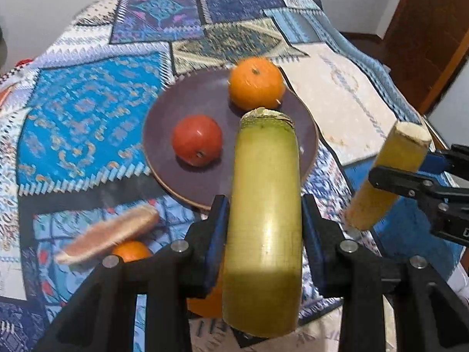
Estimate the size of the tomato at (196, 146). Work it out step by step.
Real size ~ 4.9 cm
Opposite edges: (196, 115), (196, 166)
Apparent size = 166 - 115 = 51 px
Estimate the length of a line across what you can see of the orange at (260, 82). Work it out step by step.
Real size ~ 6.3 cm
Opposite edges: (228, 85), (283, 81)
Apparent size = sqrt((283 - 228)**2 + (85 - 81)**2) = 55 px
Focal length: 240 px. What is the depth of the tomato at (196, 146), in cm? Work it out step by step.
Distance = focal length * real size / apparent size = 240 * 4.9 / 51 = 23.1 cm
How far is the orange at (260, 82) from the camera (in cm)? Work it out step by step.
Distance = focal length * real size / apparent size = 240 * 6.3 / 55 = 27.5 cm
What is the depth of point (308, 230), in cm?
9.3
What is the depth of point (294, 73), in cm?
37.3
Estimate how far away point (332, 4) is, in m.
1.57
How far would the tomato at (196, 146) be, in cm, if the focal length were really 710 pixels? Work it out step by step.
Distance = focal length * real size / apparent size = 710 * 4.9 / 51 = 68.2 cm
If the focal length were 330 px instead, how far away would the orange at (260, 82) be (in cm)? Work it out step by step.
Distance = focal length * real size / apparent size = 330 * 6.3 / 55 = 37.8 cm
